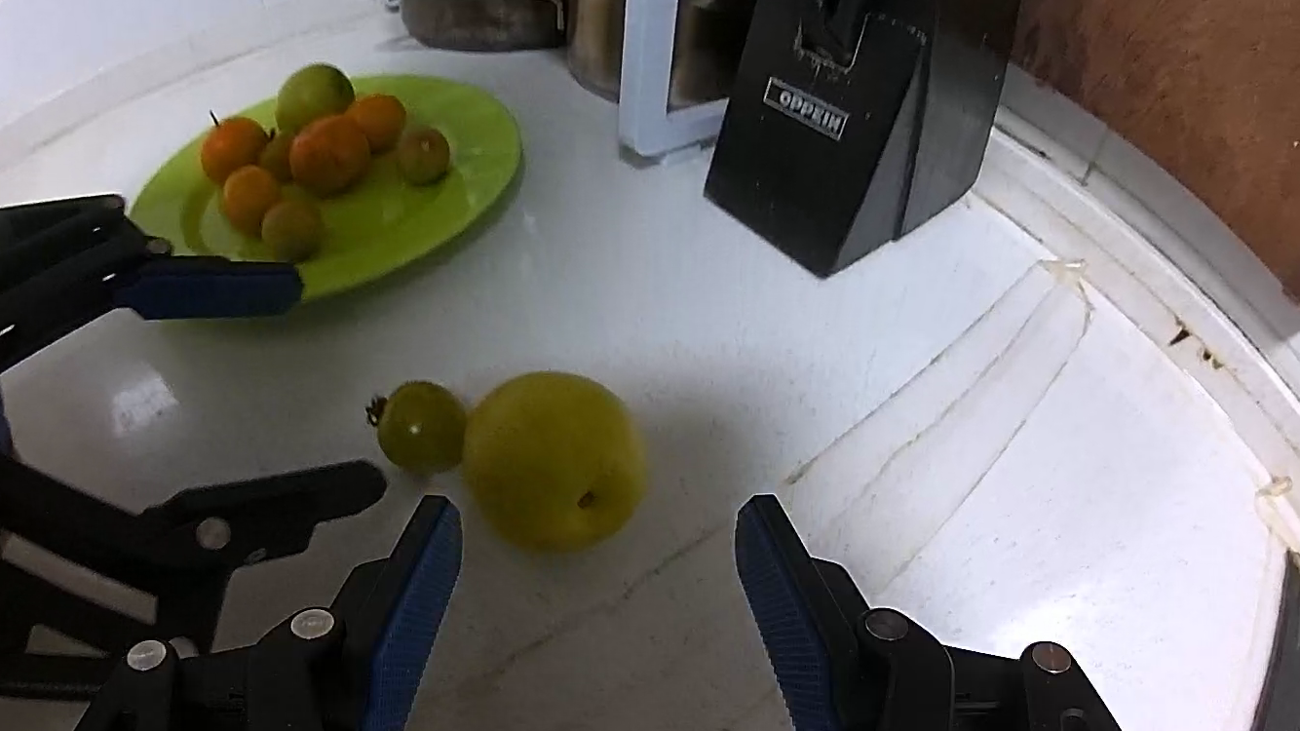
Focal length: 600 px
Viewing this image upside down (turned, not mirrored), which side of the green apple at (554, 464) is the black knife block at (846, 142) on, left or right?
Left
If a horizontal line sweeps down the photo from its top edge, which would it touch first, the black knife block at (846, 142) or the green apple?
The black knife block
Dragging both straight at the camera, does the black knife block at (846, 142) reach it before the green apple?
No
In a 1x2 grid whose cells are indexed by decreasing x, which cell contains the black knife block at (846, 142), column 0 or column 1?
Column 0
If the rule is 'grab the green apple unless it is farther from the camera than the black knife block at (846, 142)', should the green apple be grabbed?
Yes
When a scanner sweeps this picture from top to bottom, does it reach the green apple earlier than the black knife block at (846, 142)?
No
